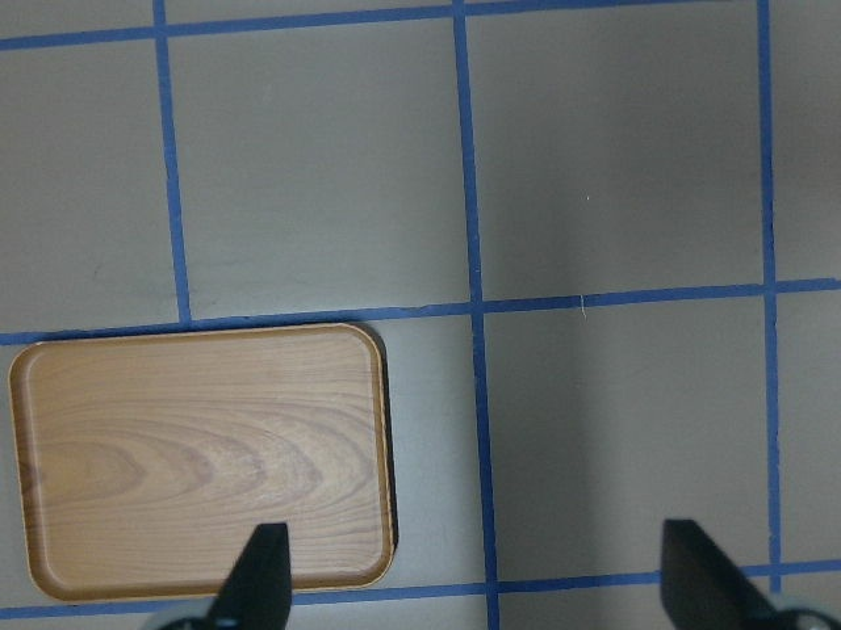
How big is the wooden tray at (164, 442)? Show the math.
Physical span ≈ 31.1 cm
Edge pixels: (20, 475), (387, 453)
Span in pixels = √((387 − 20)² + (475 − 453)²) = 368 px
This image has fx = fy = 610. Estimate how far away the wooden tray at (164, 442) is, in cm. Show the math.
Distance = focal length × physical span ÷ span in pixels = 610 × 31.1 ÷ 368 = 51.6 cm
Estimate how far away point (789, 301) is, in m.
0.503
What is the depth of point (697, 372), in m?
0.507
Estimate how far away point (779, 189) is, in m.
0.497
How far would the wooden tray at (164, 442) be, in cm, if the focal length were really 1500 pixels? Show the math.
Distance = focal length × physical span ÷ span in pixels = 1500 × 31.1 ÷ 368 = 126.8 cm
